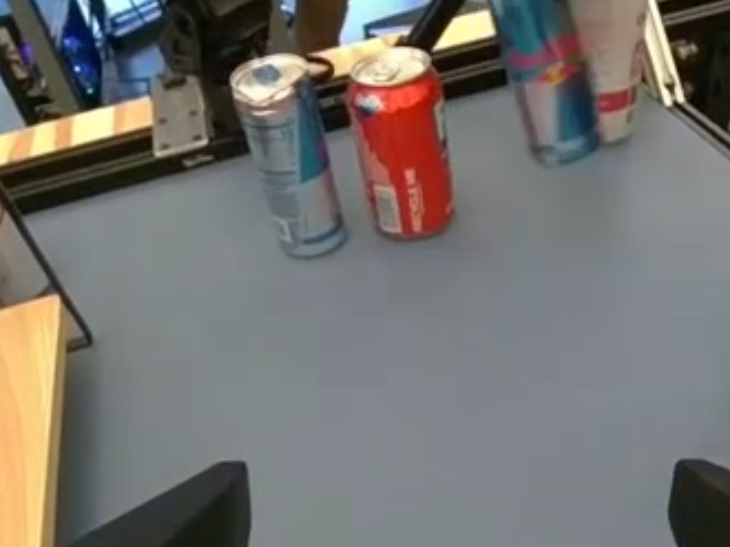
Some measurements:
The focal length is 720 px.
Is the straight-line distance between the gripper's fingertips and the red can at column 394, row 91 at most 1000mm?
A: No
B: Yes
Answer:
B: Yes
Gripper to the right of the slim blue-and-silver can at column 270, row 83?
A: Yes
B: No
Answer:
A: Yes
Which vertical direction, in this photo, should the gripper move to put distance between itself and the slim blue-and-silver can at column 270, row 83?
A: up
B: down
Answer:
B: down
